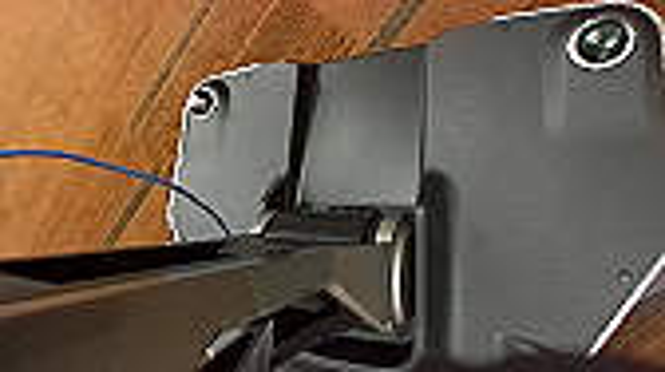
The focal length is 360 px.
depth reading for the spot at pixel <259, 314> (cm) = 19.2
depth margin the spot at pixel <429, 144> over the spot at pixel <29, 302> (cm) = 31.5
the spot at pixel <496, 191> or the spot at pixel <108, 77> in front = spot at pixel <496, 191>
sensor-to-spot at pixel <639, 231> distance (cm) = 34.3
